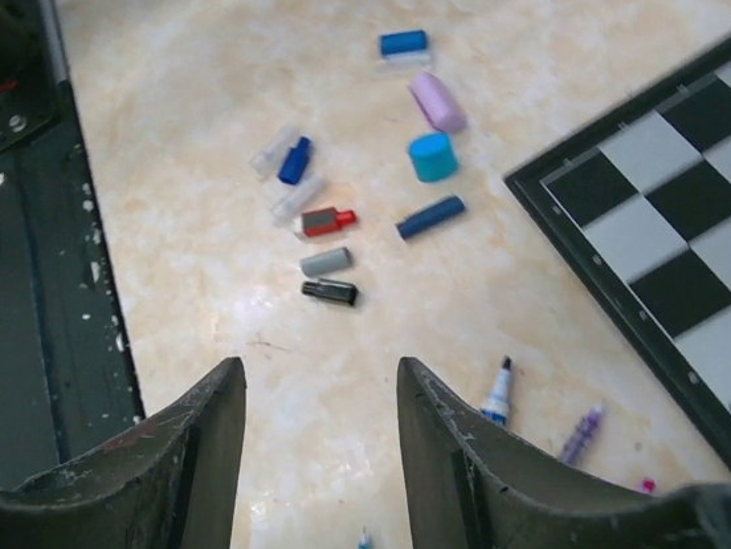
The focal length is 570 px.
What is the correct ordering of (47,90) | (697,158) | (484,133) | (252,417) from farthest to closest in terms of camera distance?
1. (47,90)
2. (484,133)
3. (252,417)
4. (697,158)

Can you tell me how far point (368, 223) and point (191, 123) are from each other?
0.18 m

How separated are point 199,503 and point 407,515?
23.5cm

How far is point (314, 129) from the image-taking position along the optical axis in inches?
16.08

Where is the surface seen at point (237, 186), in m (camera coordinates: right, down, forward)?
(-0.092, -0.063, 0.411)

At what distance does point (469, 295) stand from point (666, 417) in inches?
4.59

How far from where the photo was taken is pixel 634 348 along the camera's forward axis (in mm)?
283

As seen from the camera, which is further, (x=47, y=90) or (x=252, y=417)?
(x=47, y=90)

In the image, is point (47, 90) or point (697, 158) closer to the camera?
point (697, 158)

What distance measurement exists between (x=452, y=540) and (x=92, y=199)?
0.44 metres

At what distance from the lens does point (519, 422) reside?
0.30m

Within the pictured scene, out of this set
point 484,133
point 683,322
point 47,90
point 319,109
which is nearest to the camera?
point 683,322

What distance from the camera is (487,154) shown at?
1.192 ft

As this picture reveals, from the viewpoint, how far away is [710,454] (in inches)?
10.81

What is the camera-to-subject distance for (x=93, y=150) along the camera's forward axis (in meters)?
0.47

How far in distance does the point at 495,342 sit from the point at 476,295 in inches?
1.19

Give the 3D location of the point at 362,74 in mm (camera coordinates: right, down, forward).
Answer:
(-3, -142, 414)

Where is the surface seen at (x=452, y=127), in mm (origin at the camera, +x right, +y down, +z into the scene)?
(54, -92, 368)

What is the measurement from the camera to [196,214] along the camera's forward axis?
1.355 ft

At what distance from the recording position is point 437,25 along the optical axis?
410 mm

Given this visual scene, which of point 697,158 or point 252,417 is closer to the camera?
point 697,158

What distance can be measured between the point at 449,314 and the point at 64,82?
1.359 ft

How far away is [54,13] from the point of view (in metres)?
0.55
